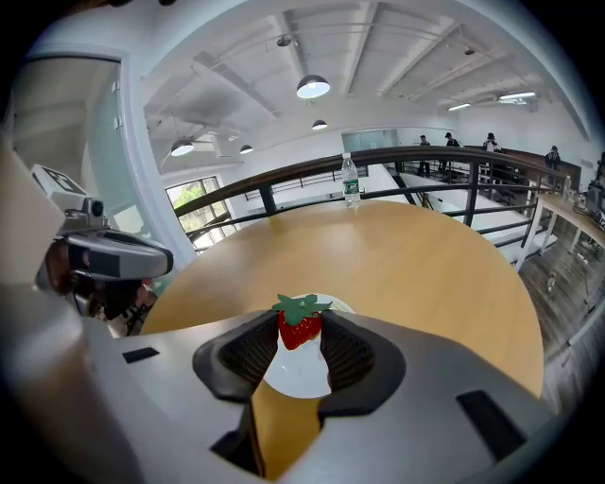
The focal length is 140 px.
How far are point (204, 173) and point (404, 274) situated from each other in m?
6.408

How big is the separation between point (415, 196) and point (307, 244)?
5581 mm

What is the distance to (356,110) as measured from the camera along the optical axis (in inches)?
171.51

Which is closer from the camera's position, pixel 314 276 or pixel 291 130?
pixel 314 276

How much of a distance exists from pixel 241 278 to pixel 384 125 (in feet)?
24.101

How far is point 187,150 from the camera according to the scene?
251.6cm

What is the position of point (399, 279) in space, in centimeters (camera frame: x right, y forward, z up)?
(18.5, 23.6, -7.9)

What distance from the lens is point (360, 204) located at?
0.624m

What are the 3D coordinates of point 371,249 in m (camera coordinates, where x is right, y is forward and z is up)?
(0.172, 0.336, -0.028)

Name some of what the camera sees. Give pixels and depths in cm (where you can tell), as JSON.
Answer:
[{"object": "clear water bottle", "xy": [352, 181]}, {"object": "red strawberry", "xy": [300, 326], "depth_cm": 9.6}]

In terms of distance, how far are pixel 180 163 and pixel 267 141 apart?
11.917 feet

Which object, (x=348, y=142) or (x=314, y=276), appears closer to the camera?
(x=314, y=276)

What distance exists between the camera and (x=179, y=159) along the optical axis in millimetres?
3231

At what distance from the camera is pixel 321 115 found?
4661 mm

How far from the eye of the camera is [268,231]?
59.4 cm

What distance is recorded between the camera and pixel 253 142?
17.886 ft

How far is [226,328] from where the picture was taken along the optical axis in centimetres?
6.2

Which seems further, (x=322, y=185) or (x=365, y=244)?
(x=322, y=185)
